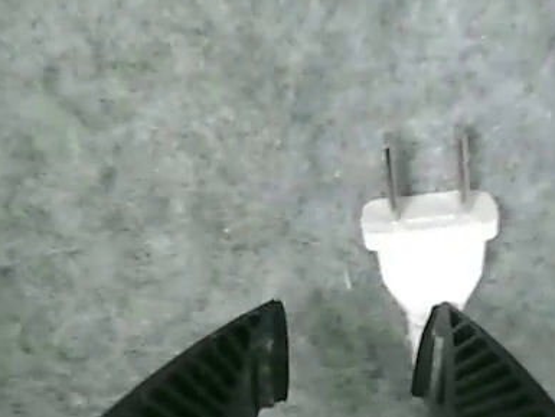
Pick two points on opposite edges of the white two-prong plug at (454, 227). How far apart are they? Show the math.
True span ≈ 2.5 cm
Edges: (378, 257), (497, 211)
Apparent span = √((497 − 378)² + (257 − 211)²) = 128 px
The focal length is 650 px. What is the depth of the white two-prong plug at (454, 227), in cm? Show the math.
Distance = focal length × true span / apparent span = 650 × 2.5 / 128 = 12.7 cm
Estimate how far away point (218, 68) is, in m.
0.115
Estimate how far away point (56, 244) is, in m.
0.132
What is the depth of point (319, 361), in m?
0.144
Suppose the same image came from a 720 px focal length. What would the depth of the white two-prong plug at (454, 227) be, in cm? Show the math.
Distance = focal length × true span / apparent span = 720 × 2.5 / 128 = 14.1 cm
